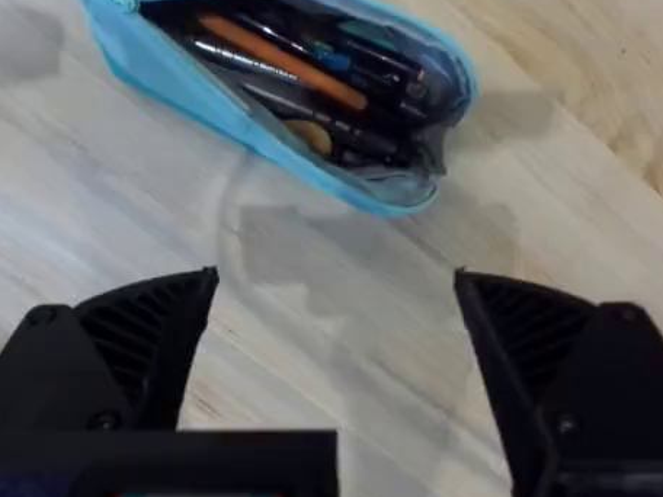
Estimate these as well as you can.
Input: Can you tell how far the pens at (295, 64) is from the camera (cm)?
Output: The depth is 31.2 cm.
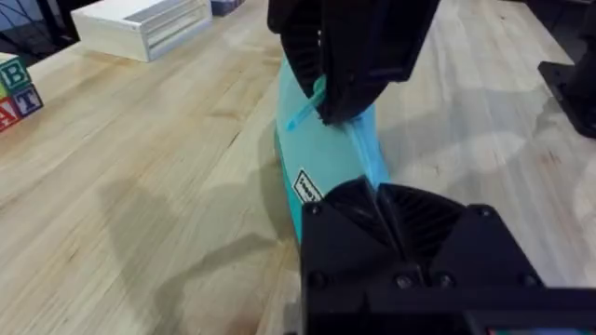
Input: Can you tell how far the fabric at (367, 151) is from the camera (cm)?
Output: The depth is 21.0 cm.
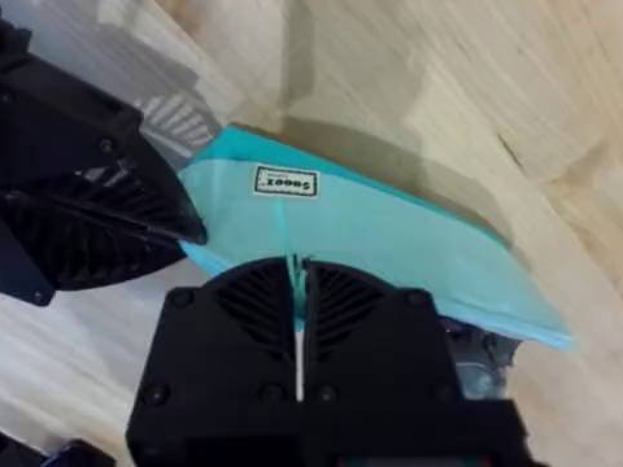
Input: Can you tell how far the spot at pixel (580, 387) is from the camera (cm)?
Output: The depth is 39.3 cm.
